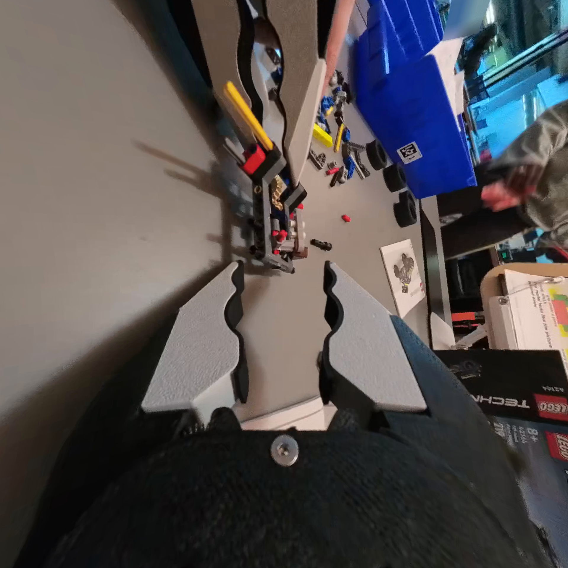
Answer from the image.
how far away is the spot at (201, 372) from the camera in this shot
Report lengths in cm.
7.0
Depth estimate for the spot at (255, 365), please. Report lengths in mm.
150
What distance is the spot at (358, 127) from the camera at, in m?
0.356
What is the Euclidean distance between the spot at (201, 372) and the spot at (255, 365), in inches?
3.3
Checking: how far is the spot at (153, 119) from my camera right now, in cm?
13.3
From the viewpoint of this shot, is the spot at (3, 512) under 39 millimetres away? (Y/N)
N.
